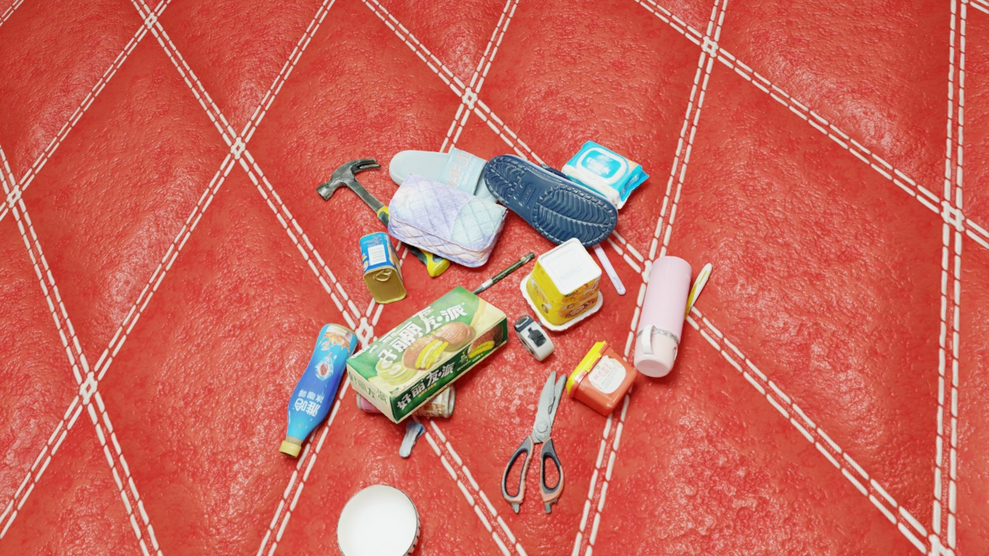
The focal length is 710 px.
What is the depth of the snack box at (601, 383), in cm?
107.2
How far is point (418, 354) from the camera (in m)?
1.071
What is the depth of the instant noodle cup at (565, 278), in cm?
112.9
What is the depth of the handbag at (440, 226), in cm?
124.5
